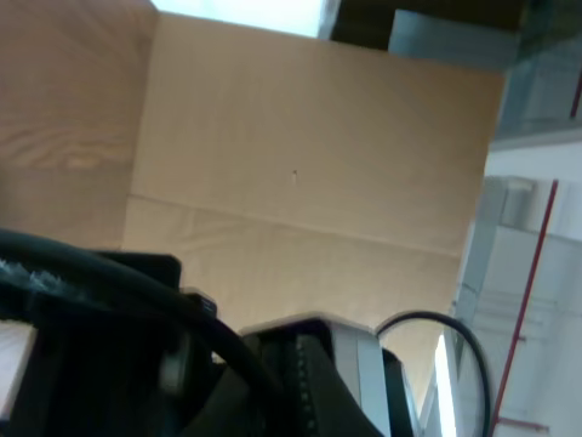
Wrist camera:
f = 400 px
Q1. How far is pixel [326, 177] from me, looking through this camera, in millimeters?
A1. 891 millimetres

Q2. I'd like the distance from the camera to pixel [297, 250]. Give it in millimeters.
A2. 907 millimetres

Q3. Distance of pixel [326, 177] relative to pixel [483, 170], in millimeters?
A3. 353 millimetres

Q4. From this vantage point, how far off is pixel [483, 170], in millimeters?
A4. 892 millimetres

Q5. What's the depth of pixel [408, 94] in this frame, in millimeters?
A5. 876 millimetres

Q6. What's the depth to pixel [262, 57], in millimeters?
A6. 866 millimetres

